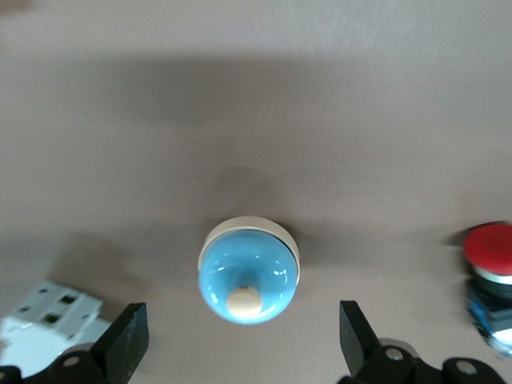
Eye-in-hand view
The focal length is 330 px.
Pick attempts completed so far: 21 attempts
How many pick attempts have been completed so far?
So far, 21 attempts have been completed.
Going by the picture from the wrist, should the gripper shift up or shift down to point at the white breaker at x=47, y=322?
down
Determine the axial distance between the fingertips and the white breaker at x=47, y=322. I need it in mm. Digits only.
38
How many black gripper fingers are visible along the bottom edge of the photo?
Two fingers
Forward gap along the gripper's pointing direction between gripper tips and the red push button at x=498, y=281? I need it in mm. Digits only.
9
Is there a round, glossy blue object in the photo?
Yes, there is a round, glossy blue object in the photo.
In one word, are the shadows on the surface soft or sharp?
Soft
